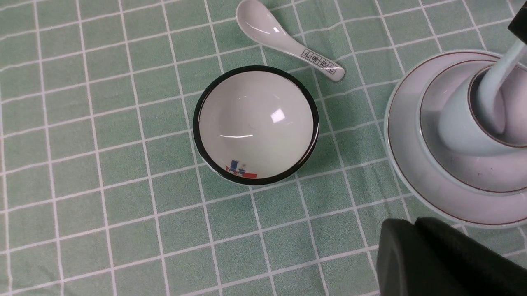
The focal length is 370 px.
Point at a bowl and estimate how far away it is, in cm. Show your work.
Position in the image: (255, 122)
Edges: (192, 125), (318, 125)
Apparent size = 318 - 192 = 126 px
Physical size ~ 11.3 cm
Distance = focal length * physical size / apparent size = 370 * 11.3 / 126 = 33.2 cm
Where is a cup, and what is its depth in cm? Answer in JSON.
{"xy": [467, 139], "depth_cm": 31.2}
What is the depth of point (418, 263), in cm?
9.1
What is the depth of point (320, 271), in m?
0.351
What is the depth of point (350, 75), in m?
0.398
